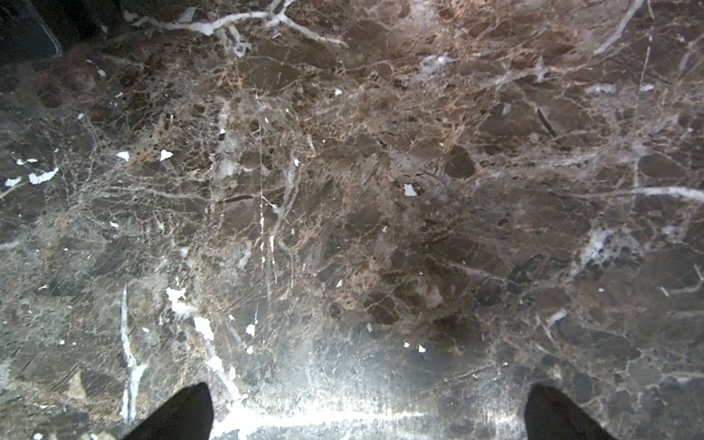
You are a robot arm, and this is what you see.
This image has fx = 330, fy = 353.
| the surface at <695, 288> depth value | 15.9 centimeters |
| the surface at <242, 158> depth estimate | 20.1 centimeters |
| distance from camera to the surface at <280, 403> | 18.9 centimeters |
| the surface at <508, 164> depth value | 17.7 centimeters |
